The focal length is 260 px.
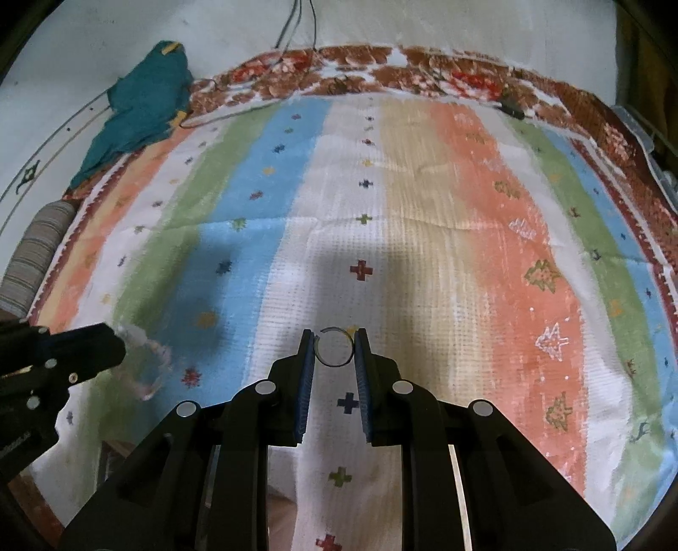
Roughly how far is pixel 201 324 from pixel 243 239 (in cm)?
10.3

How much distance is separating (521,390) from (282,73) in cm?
89.5

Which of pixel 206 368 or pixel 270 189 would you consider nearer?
pixel 206 368

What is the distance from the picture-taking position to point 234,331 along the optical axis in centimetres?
21.5

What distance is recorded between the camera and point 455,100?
0.45m

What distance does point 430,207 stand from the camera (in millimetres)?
267

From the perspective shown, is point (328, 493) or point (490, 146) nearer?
point (328, 493)

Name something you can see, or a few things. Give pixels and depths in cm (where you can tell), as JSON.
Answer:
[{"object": "thin metal ring", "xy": [334, 348]}, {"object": "striped mat", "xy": [423, 211], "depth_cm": 26.4}, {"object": "teal cloth", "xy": [143, 106]}, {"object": "striped roll", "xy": [33, 250]}]

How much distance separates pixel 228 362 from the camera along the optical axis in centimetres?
20.0

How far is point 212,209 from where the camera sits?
31.1 cm

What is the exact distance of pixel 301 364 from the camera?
92mm

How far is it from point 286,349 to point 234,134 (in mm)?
436

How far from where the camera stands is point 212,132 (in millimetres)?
457

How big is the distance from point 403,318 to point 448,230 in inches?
4.30

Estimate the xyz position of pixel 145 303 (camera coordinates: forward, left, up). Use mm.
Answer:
(237, 219, -30)

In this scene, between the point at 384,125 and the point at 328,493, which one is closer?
the point at 328,493

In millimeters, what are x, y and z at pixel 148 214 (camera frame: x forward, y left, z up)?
(327, 303, 100)

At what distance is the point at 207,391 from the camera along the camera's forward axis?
18.5 cm
